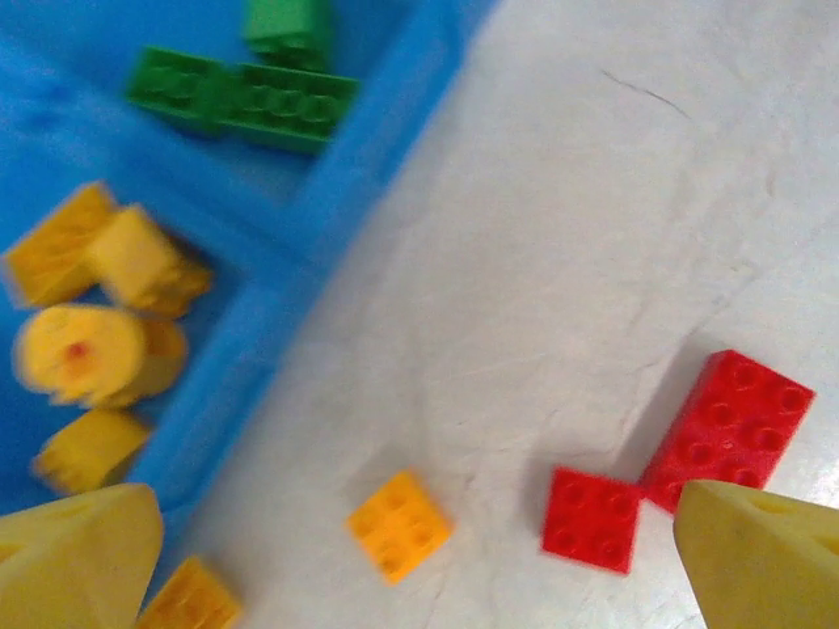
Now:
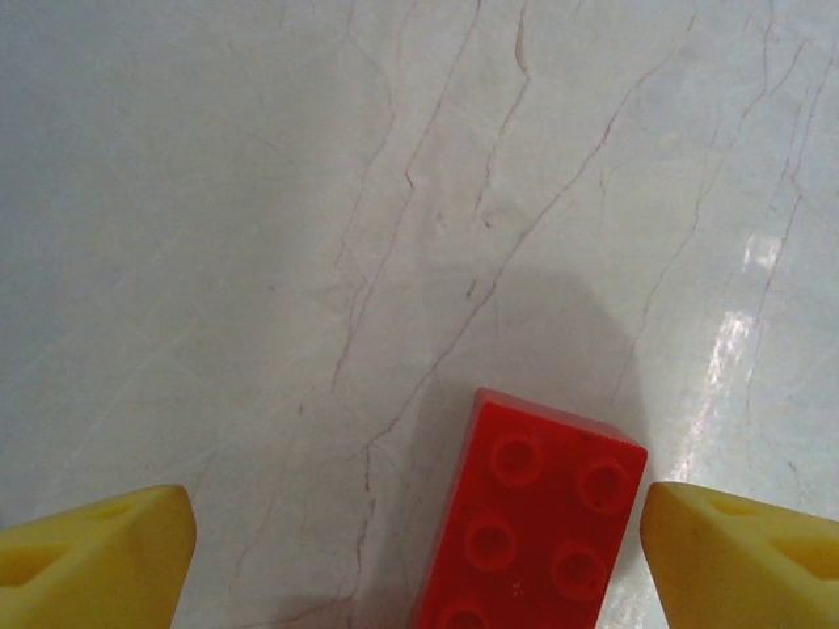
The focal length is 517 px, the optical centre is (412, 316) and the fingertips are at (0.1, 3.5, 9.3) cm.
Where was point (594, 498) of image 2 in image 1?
[784, 405]
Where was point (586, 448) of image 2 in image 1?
[783, 381]
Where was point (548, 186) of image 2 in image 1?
[775, 256]
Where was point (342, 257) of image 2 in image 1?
[647, 268]
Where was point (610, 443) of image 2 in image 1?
[796, 382]
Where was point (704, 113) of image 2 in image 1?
out of view
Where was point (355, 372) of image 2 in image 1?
[641, 329]
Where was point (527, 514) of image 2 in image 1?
[745, 406]
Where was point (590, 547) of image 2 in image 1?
[778, 428]
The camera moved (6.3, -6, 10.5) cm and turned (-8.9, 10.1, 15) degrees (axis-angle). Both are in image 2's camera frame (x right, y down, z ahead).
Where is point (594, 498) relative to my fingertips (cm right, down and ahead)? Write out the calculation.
Match in image 1: (784, 405)
Lens distortion: small
Corrected for the turn = (784, 405) rotated by (8.9, -10.1, -15) degrees = (660, 242)
Disparity in y = 242 - 498 = -256 px
Pixels from centre = 242 - 316 = -74 px
Depth = (focal length * move down - pixels from centre * move ahead) / disparity = (517 * (-6) - (-74) * 10.5) / (-256) = (-3102 - (-777)) / (-256) = -2325 / (-256) = 9.1 cm
Right of the camera = (x - centre x) * depth / focal length = (594 - 412) * 9.1 / 517 = 3.2 cm
Down from the camera = (y - centre y) * depth / focal length = (498 - 316) * 9.1 / 517 = 3.2 cm
Offset = (right, down, depth) - fingertips = (3.2, 3.2, 9.1) - (0.1, 3.5, 9.3) = (3.1, -0.3, -0.2) cm
Between the fingers? maybe
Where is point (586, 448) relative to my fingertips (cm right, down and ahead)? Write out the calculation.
Match in image 1: (783, 381)
Lens distortion: small
Corrected for the turn = (783, 381) rotated by (8.9, -10.1, -15) degrees = (655, 221)
Disparity in y = 221 - 448 = -227 px
Pixels from centre = 221 - 316 = -95 px
Depth = (focal length * move down - pixels from centre * move ahead) / disparity = (517 * (-6) - (-95) * 10.5) / (-227) = (-3102 - (-997.5)) / (-227) = -2104.5 / (-227) = 9.3 cm
Right of the camera = (x - centre x) * depth / focal length = (586 - 412) * 9.3 / 517 = 3.1 cm
Down from the camera = (y - centre y) * depth / focal length = (448 - 316) * 9.3 / 517 = 2.4 cm
Offset = (right, down, depth) - fingertips = (3.1, 2.4, 9.3) - (0.1, 3.5, 9.3) = (3.0, -1.1, 0.0) cm
Between the fingers? maybe
